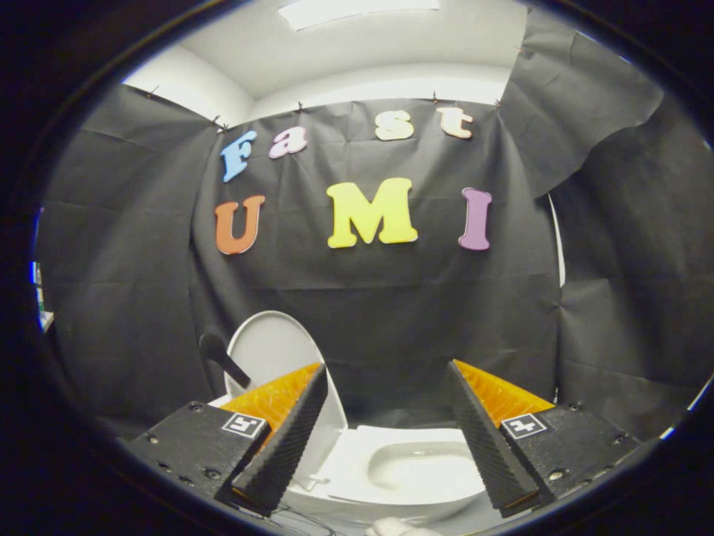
Seen from the camera, the black cloth wall seen at (x=385, y=313) lies at a depth of 40.6 inches.
Pixel (x=546, y=179) sits 25.5 inches from the camera.
In this image, the depth of pixel (x=576, y=383) is roughly 21.5 inches.
The camera sees pixel (x=567, y=262) at a depth of 27.4 inches.
Pixel (x=474, y=259) lies at roughly 37.8 inches from the camera.
Between pixel (x=414, y=426) and pixel (x=539, y=280), the nearer to the camera turns out to be pixel (x=539, y=280).
